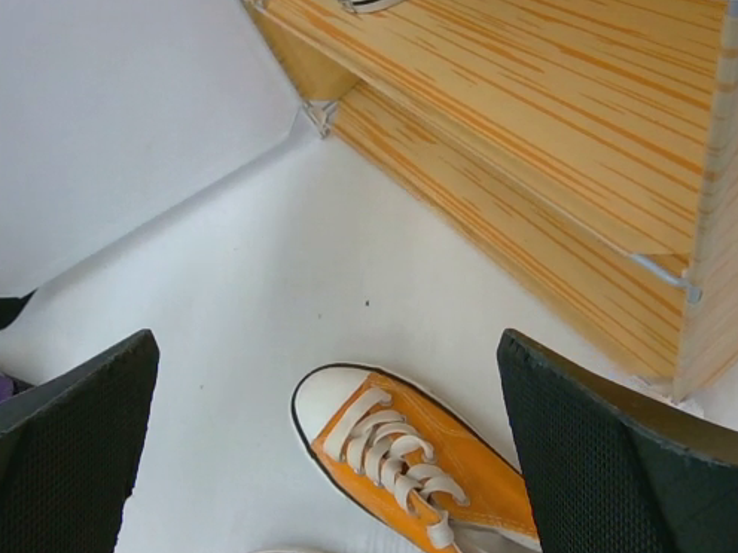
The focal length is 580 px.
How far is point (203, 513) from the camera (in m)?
0.44
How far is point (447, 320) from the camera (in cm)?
43.0
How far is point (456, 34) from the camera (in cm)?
35.7
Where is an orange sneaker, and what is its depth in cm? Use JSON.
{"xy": [386, 442], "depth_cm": 34.7}
